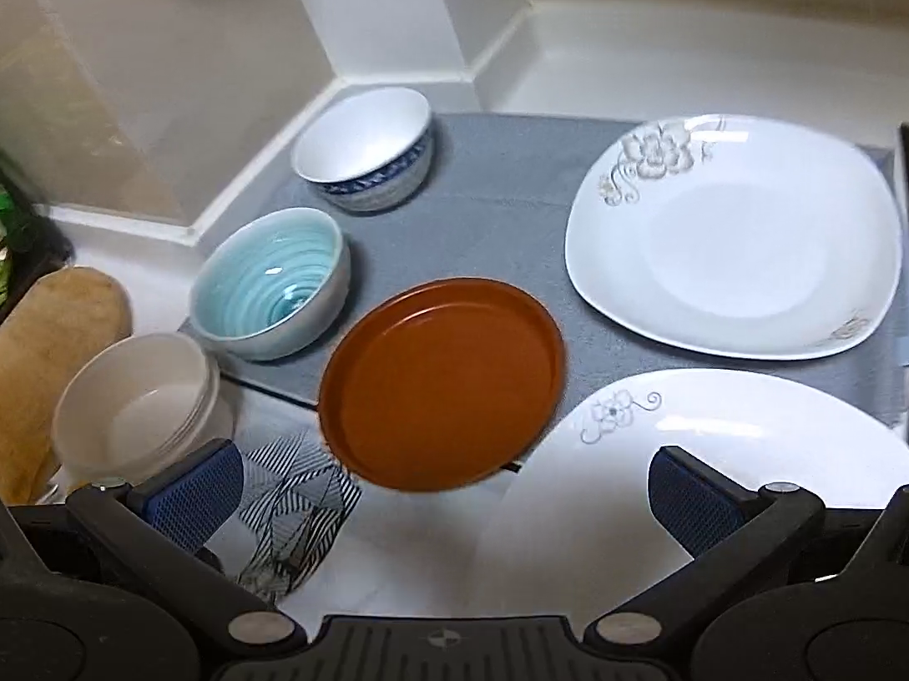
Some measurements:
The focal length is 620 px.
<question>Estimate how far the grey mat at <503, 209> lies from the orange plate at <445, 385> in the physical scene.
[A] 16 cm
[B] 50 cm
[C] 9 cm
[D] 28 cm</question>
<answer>A</answer>
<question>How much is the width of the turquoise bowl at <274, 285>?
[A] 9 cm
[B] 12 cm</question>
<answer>B</answer>
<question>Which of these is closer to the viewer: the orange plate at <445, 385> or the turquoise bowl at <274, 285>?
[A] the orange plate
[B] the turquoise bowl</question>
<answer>A</answer>
